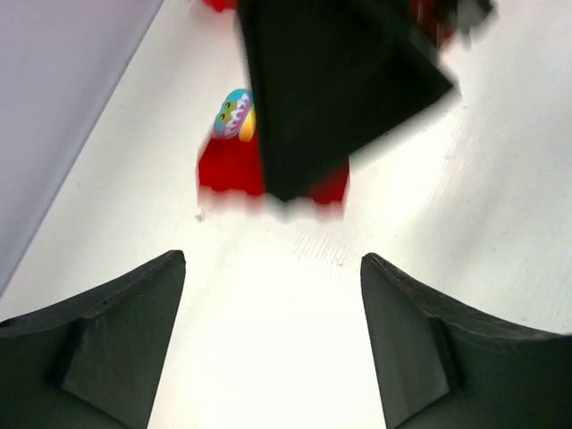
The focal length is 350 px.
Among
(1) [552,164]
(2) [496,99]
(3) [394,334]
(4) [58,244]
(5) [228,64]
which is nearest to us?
(3) [394,334]

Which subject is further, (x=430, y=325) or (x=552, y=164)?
(x=552, y=164)

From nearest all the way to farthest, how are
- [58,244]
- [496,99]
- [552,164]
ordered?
[552,164] < [496,99] < [58,244]

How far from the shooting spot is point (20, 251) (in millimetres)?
538

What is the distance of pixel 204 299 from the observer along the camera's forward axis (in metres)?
0.391

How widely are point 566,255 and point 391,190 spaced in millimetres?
149

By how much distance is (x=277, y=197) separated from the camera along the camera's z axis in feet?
0.407

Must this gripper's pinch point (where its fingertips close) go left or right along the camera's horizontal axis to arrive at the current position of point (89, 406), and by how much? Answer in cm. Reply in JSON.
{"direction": "left", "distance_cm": 3.9}

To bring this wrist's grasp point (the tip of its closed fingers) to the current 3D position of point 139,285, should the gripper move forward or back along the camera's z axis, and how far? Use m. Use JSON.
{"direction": "back", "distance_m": 0.044}

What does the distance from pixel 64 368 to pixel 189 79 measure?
0.474 m

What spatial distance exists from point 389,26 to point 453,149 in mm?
279

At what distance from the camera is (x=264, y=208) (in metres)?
0.390

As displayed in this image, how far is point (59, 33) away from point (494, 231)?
0.585m

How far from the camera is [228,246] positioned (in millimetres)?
396

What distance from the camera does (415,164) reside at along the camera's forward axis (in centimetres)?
34.0

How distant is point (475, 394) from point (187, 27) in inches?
22.48

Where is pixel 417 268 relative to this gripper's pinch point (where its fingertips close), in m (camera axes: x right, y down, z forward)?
(0.129, 0.027, 0.169)

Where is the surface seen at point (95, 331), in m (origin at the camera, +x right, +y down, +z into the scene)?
(-0.044, 0.026, 0.081)

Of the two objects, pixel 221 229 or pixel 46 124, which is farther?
pixel 46 124

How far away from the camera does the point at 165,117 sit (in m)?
0.479

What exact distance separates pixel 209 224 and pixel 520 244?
312 millimetres

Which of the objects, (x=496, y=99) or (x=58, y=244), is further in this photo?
(x=58, y=244)

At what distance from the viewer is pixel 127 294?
0.098 m

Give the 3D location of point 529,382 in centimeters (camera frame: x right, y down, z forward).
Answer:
(3.7, 2.4, 5.1)

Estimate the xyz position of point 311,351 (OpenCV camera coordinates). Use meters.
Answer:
(0.028, 0.127, 0.336)

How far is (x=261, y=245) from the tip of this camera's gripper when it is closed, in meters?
0.233

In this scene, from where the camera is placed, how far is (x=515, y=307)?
0.930ft
